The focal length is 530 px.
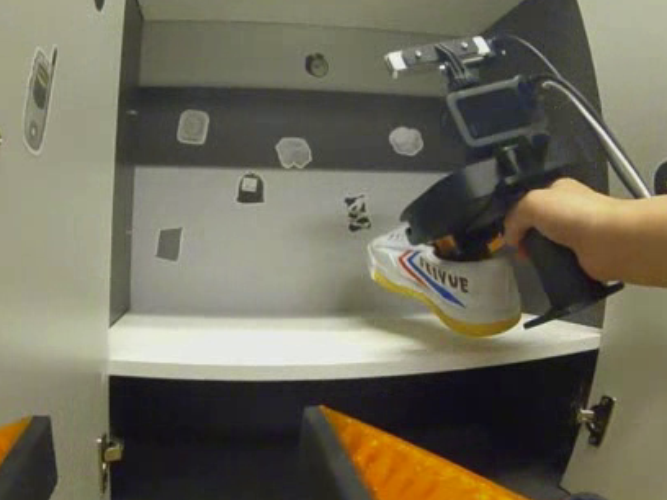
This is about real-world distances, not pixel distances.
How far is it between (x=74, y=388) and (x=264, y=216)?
0.45 meters

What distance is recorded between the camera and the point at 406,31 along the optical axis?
0.72m

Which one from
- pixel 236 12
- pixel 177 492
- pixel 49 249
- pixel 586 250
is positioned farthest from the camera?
pixel 236 12

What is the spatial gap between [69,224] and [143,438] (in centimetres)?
46.4

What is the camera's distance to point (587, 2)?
460mm

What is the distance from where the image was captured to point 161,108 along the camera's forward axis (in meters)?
0.64

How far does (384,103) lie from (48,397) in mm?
629

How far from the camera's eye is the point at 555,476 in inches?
20.01

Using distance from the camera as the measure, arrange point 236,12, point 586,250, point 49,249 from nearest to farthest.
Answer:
1. point 49,249
2. point 586,250
3. point 236,12

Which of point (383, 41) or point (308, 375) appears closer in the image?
point (308, 375)

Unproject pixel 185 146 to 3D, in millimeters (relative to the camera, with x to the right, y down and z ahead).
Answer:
(-193, -156, 658)

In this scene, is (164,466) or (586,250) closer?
(586,250)

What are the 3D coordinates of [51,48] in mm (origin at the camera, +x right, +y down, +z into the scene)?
(-130, -109, 203)

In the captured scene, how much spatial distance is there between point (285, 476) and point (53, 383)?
0.39m

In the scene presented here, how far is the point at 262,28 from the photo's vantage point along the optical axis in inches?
26.30

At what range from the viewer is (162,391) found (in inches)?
25.03

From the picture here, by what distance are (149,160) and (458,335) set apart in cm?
45.6

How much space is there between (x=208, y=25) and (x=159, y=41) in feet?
0.24

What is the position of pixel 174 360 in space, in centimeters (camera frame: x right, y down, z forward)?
(-12.1, 10.2, 39.4)

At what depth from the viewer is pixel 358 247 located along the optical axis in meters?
0.73

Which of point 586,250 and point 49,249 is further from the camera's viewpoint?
point 586,250

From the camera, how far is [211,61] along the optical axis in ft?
2.15

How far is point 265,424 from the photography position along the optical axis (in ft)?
2.19
